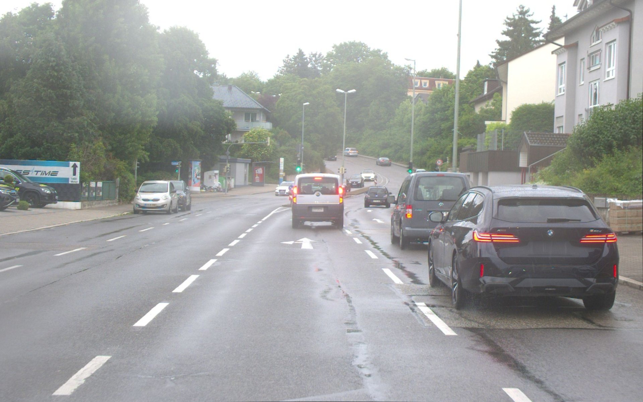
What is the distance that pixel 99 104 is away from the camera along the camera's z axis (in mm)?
60237

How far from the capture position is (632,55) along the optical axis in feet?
161

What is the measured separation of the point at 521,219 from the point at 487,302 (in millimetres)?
1000

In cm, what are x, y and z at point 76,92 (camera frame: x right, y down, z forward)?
(-1173, -502, 5542)

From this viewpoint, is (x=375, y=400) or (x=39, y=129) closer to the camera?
(x=375, y=400)

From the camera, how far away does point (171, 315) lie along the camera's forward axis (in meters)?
13.1

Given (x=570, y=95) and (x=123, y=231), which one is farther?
(x=570, y=95)

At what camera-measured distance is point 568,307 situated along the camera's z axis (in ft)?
41.7

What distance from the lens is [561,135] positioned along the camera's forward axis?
54.7m

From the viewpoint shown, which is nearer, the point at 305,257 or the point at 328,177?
the point at 305,257

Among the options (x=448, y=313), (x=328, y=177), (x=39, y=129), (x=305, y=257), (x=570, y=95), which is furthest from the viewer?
(x=570, y=95)

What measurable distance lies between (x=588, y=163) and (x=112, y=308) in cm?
2957

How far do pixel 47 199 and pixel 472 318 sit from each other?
4040cm

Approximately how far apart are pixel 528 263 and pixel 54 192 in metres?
40.7

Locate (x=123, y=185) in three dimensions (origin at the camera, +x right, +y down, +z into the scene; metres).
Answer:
(-10.73, -0.65, 62.67)

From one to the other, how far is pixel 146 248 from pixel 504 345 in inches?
572

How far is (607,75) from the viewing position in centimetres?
5448

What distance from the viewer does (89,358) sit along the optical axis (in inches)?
384

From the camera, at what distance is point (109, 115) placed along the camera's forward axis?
62.9 m

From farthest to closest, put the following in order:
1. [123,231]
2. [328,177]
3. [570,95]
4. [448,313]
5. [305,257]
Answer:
[570,95]
[328,177]
[123,231]
[305,257]
[448,313]

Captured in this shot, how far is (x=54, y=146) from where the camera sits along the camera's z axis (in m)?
54.5

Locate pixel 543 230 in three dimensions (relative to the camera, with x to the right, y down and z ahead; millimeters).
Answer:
(2457, 367, 12588)

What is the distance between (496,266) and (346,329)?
186 centimetres
